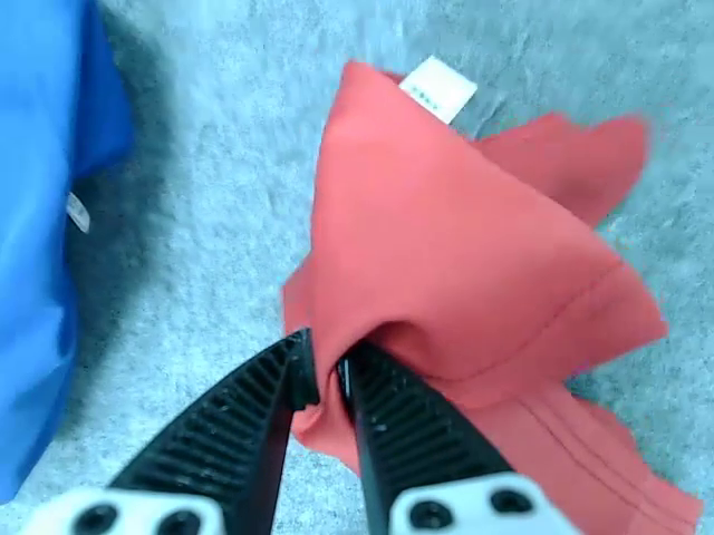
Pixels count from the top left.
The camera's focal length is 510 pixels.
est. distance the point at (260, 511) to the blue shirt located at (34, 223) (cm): 13.5
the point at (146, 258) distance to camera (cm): 22.4
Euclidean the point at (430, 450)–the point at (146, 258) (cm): 17.3
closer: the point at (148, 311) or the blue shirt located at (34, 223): blue shirt located at (34, 223)
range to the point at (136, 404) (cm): 24.3
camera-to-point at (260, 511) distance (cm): 8.8
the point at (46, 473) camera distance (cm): 25.5
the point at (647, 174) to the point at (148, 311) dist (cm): 22.1
